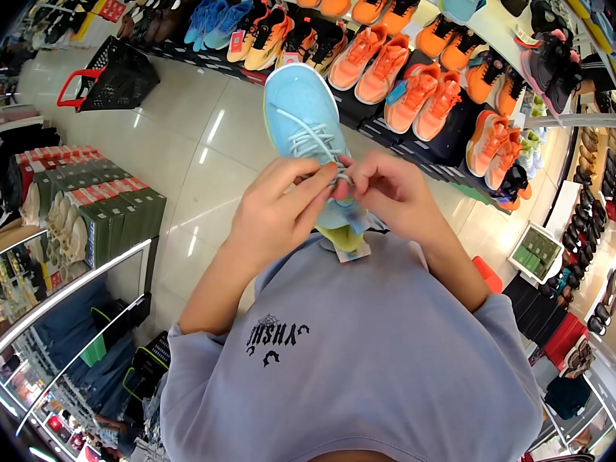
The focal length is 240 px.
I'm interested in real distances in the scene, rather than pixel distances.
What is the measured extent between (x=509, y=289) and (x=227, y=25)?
257.0cm

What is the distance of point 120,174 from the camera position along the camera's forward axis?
136.1 centimetres

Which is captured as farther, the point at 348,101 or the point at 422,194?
the point at 348,101

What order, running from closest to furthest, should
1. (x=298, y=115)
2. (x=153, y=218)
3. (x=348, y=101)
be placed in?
1. (x=298, y=115)
2. (x=348, y=101)
3. (x=153, y=218)

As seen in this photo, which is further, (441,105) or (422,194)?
(441,105)

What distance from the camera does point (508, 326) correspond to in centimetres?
19.8

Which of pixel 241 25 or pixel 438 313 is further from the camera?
pixel 241 25

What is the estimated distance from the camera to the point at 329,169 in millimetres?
229

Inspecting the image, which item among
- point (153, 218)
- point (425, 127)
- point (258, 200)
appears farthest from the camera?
point (153, 218)

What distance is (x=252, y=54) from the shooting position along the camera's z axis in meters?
0.72

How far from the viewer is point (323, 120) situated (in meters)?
0.26

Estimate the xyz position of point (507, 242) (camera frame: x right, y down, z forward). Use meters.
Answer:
(1.671, 0.108, 1.463)

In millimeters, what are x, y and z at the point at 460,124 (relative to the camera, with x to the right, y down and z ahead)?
(652, -460, 788)

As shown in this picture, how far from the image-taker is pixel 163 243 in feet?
5.21

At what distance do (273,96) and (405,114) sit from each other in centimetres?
57.7

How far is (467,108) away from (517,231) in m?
1.38

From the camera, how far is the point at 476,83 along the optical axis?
1.977ft

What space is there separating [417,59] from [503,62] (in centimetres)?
36.2

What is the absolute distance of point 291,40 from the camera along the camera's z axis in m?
0.65

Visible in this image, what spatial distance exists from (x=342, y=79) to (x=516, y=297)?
7.123 ft

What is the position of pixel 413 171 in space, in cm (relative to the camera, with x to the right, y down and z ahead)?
(9.8, -5.5, 20.2)

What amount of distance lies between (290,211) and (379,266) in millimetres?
166

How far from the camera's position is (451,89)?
1.747 feet
